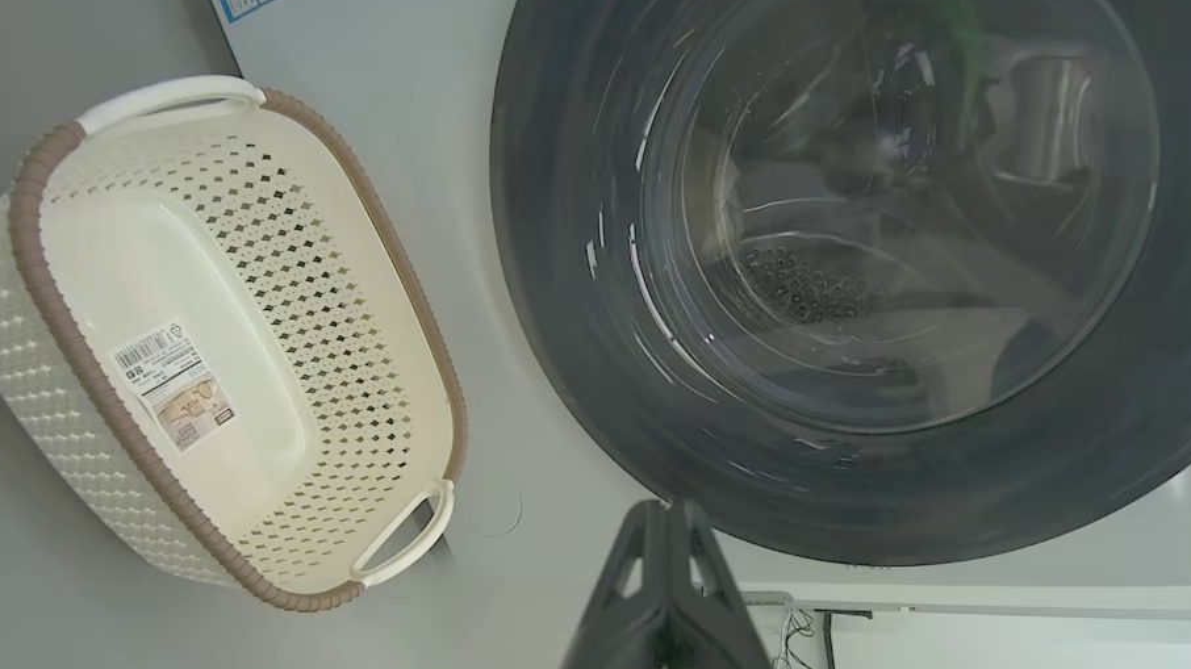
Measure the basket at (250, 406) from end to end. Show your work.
Physical size ≈ 27.6 cm
Edges: (85, 115), (356, 593)
Apparent size = √((356 − 85)² + (593 − 115)²) = 549 px
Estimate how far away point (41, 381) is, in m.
0.277
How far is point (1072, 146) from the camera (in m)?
0.355
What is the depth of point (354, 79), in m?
0.434
